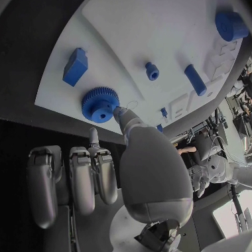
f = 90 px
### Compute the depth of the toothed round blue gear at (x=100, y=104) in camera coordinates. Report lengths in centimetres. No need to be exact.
about 12 cm

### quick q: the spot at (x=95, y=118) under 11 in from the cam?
yes

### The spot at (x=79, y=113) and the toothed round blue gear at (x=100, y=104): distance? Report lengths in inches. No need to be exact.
about 2 in

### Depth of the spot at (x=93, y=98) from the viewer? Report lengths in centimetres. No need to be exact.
about 11 cm

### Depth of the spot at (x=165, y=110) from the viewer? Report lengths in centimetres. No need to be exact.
about 22 cm

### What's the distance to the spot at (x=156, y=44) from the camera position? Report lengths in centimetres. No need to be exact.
about 7 cm

